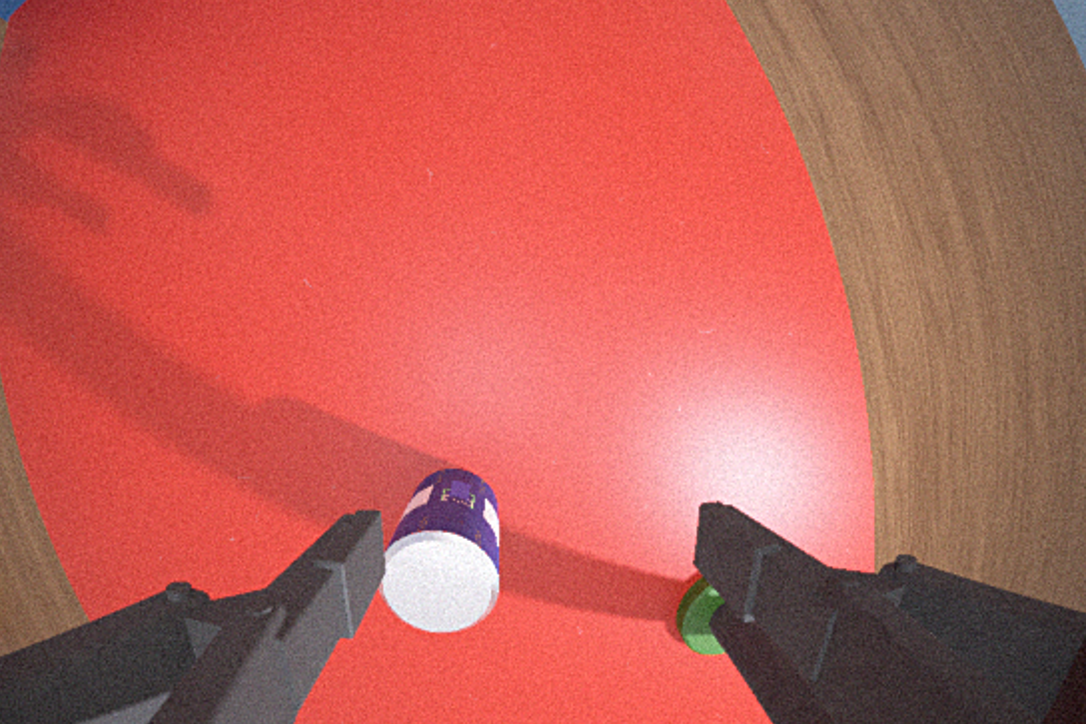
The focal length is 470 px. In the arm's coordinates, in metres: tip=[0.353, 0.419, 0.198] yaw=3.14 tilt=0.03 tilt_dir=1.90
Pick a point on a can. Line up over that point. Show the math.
Can: at (444, 555)
Where the gripper would land: (512, 400)
Error right in the picture ≈ -0.039 m
Error up in the picture ≈ -0.062 m
Picture right, in the arm's axes = (cos(yaw), sin(yaw)) = (cos(3.14), sin(3.14)) = (-1.000, 0.002)
Picture up, in the arm's axes = (-sin(yaw), cos(yaw)) = (-0.002, -1.000)
Move = error right * picture right + error up * picture up = -0.039 * (-1.000, 0.002) + (-0.062) * (-0.002, -1.000) = (0.039, 0.062) m
Target = tip + move = (0.353, 0.419) + (0.039, 0.062) = (0.392, 0.481) m
Length of the move = sqrt(0.039^2 + 0.062^2) = 0.073 m
Already lined up (within 0.02 m)? 0.073 >= 0.02, so no
